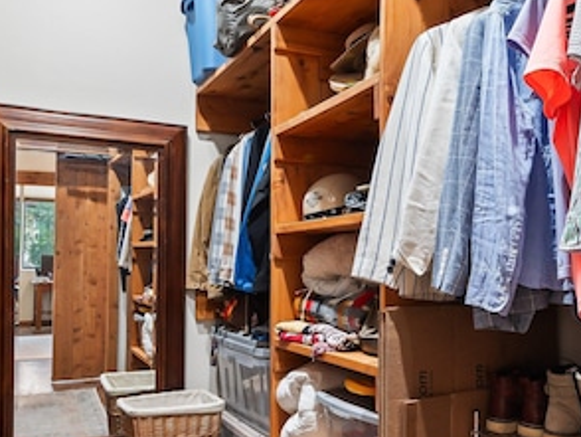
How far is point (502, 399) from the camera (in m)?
1.535
